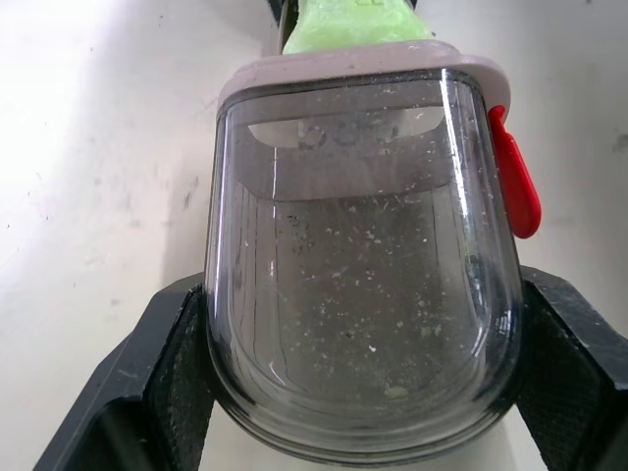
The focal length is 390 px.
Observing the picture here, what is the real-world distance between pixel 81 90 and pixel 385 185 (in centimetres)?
17.3

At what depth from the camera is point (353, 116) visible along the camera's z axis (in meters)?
0.09

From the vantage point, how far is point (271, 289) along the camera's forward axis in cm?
7.7

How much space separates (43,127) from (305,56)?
147 millimetres

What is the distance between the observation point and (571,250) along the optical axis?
109mm

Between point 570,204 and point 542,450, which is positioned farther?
point 570,204

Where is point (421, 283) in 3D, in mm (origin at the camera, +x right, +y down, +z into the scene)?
(20, 9, 74)

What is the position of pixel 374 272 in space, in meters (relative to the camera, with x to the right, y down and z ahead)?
(0.011, 0.007, 0.077)

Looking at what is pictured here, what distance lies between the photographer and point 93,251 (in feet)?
0.45

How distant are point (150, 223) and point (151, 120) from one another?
0.05 m

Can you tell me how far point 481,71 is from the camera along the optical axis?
8.8 centimetres

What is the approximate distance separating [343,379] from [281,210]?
0.04 meters

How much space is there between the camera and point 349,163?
84 mm

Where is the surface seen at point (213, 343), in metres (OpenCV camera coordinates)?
(-0.020, 0.021, 0.076)

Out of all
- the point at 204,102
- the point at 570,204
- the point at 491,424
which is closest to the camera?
the point at 491,424

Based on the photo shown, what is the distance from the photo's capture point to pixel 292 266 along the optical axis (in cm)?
7.9

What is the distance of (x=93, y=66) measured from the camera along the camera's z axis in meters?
0.19

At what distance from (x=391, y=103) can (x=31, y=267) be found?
0.14 metres

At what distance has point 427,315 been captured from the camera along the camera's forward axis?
7.2cm

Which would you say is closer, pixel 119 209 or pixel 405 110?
pixel 405 110

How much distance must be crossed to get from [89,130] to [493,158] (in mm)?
165

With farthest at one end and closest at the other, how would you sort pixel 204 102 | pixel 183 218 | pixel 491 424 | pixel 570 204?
pixel 204 102, pixel 183 218, pixel 570 204, pixel 491 424
